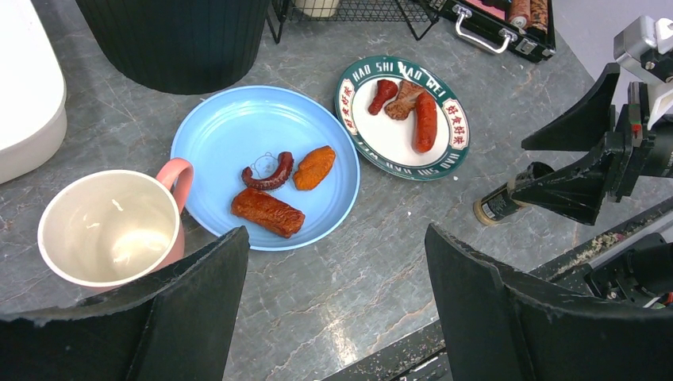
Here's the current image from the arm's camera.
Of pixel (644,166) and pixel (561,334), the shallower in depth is pixel (561,334).
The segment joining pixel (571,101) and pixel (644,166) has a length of 420 millimeters.
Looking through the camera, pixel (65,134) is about 324 millimeters away.
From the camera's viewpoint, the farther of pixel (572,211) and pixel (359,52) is pixel (359,52).
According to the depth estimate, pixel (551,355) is 61 millimeters from the camera.
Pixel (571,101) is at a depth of 643 millimeters.
